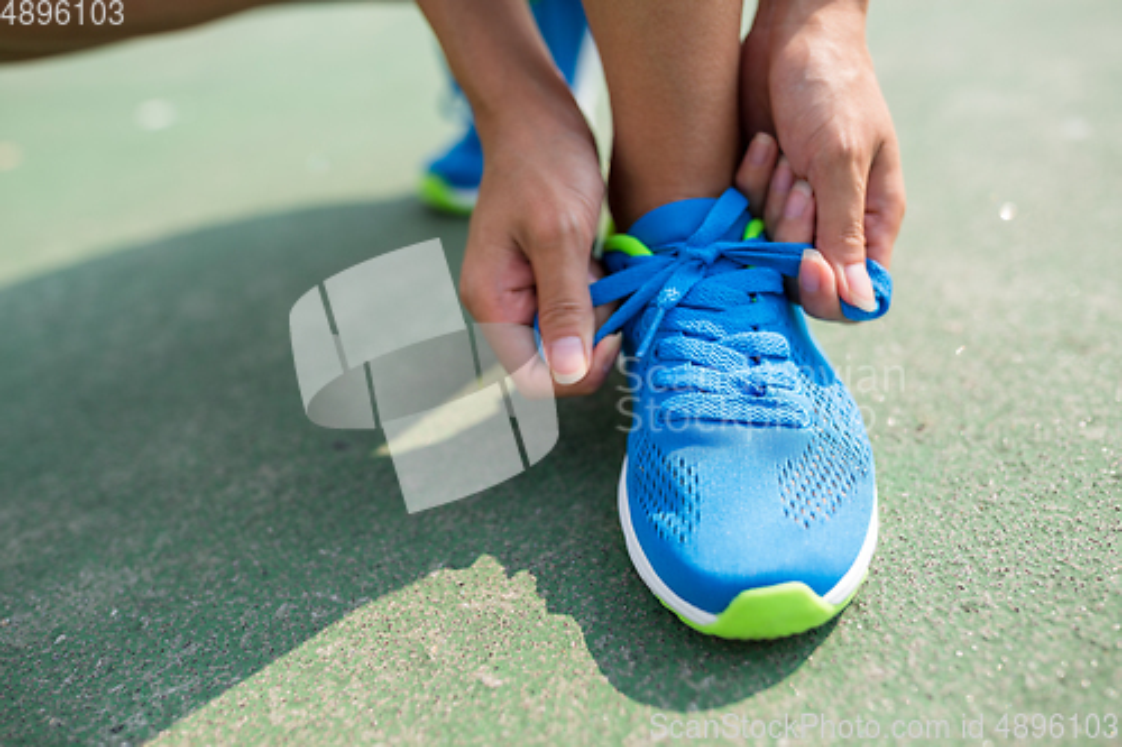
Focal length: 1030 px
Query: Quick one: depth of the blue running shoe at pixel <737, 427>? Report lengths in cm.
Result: 39.8
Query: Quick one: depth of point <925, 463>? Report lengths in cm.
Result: 43.8
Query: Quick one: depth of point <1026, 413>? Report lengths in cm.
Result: 45.7
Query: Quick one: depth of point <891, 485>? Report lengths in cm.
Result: 42.8
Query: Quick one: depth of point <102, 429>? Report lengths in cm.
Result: 54.1
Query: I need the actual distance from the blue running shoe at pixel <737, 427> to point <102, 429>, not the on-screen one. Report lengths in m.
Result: 0.340
